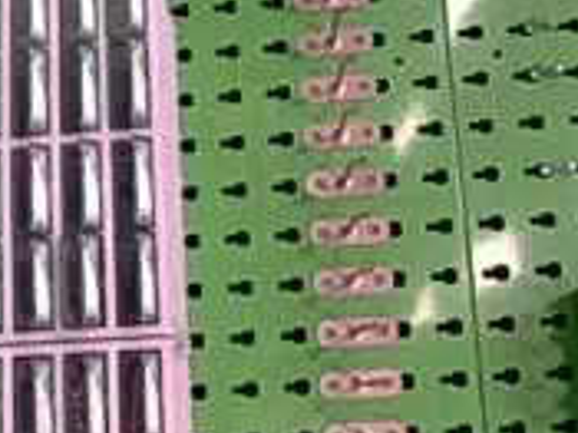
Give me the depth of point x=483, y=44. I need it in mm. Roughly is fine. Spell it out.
Seven hundred seventy-two millimetres
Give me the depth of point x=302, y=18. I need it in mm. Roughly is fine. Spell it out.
Seven hundred seventy-three millimetres
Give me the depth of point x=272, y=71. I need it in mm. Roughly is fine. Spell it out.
Seven hundred fifty-eight millimetres
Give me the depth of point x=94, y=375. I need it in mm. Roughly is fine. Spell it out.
Five hundred twenty-four millimetres
